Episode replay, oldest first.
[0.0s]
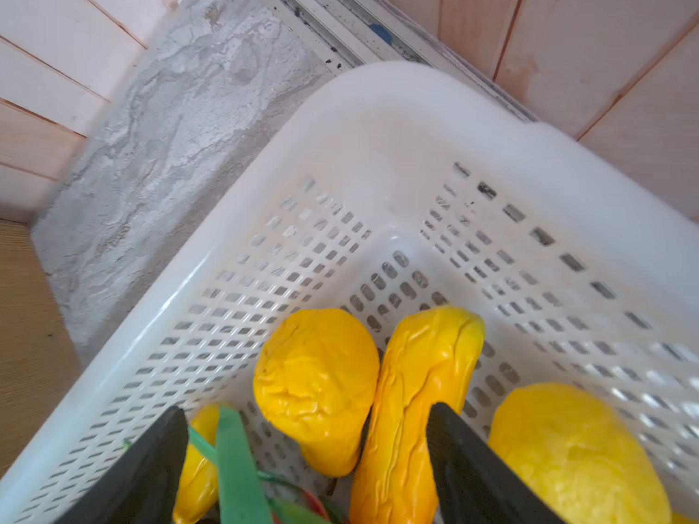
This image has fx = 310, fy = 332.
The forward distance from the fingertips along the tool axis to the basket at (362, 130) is 6.2cm.
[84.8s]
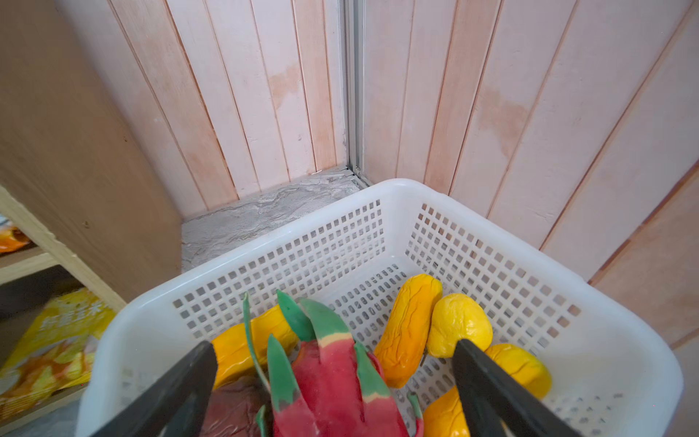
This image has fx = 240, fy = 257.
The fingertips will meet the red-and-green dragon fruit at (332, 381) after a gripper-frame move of 0.2cm to the right, 8.4cm down and 4.0cm forward.
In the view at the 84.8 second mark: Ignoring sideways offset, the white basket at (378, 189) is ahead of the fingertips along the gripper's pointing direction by 22.9cm.
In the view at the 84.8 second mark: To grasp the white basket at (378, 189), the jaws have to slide right.
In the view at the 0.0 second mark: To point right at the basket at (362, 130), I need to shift 2.4cm to the right and 7.1cm up.
